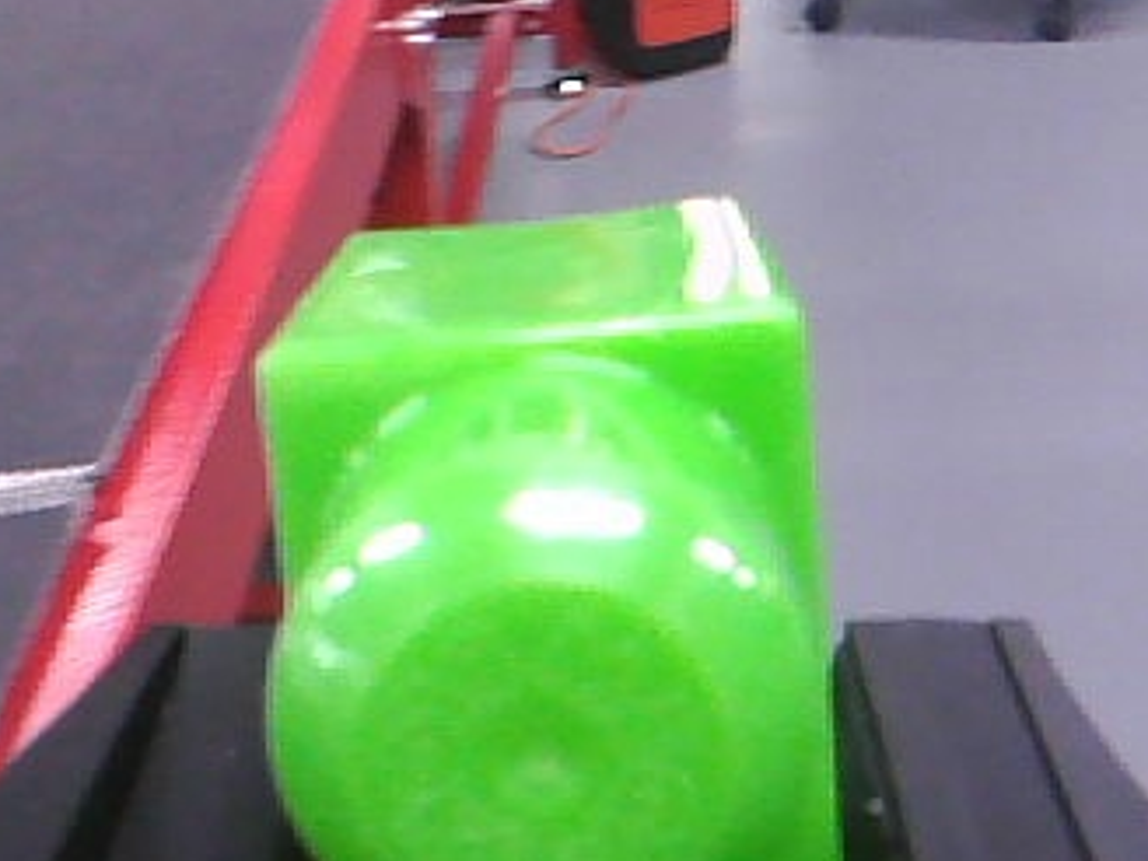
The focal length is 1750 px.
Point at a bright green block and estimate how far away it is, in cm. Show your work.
Location: (554, 708)
Edges: (272, 700), (825, 673)
Apparent span = √((825 - 272)² + (700 - 673)²) = 554 px
Physical span ≈ 3.0 cm
Depth = focal length · physical span / apparent span = 1750 · 3.0 / 554 = 9.5 cm
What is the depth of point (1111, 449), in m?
1.925
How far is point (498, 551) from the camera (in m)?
0.090
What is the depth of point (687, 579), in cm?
9.2
